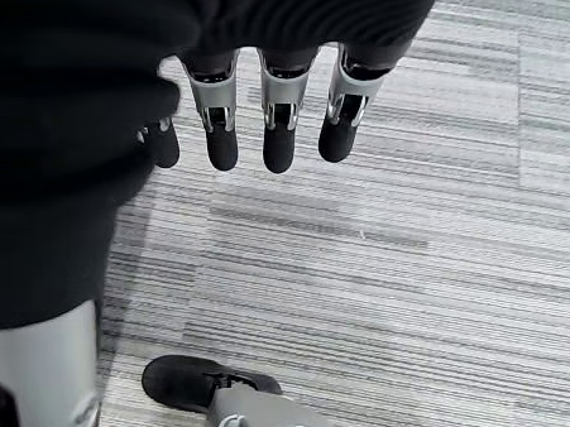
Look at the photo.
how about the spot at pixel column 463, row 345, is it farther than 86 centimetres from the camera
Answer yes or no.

No.

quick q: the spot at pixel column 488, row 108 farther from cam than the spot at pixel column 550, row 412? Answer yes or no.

Yes.

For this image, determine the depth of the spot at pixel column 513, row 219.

62.1 centimetres.

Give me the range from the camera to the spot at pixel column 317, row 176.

62.3 centimetres.

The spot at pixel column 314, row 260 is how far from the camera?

58.0 centimetres.

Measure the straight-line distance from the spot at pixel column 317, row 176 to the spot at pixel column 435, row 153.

18.2 centimetres.

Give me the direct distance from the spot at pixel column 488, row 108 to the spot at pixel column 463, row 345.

37.0 centimetres.

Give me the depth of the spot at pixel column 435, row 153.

64.8 centimetres.

